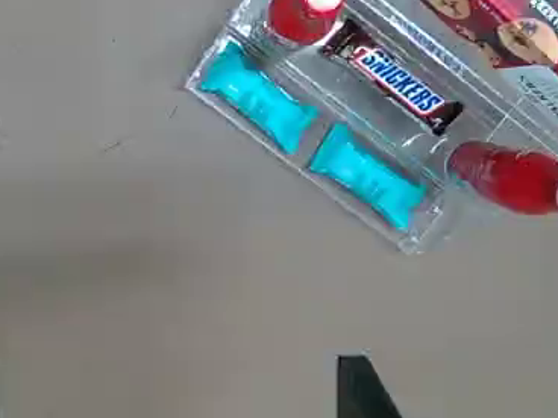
What direction should the gripper shift laterally to get farther from the bottle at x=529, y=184? Answer in JSON.

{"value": "left"}

For reaching the tartan shortbread box at x=546, y=47, does the bottle go up or down in the picture? Answer in JSON.

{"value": "up"}

Is it true that advancing the gripper 60 centimetres would make its fingertips overshoot the tartan shortbread box at x=546, y=47? Answer in JSON.

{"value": true}

If the gripper moves 70 centimetres straight forward, do its fingertips undershoot the position level with the bottle? Answer in JSON.

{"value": false}

Which way — left or right — should the gripper slide to line up with the tartan shortbread box at x=546, y=47? Answer in JSON.

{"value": "right"}

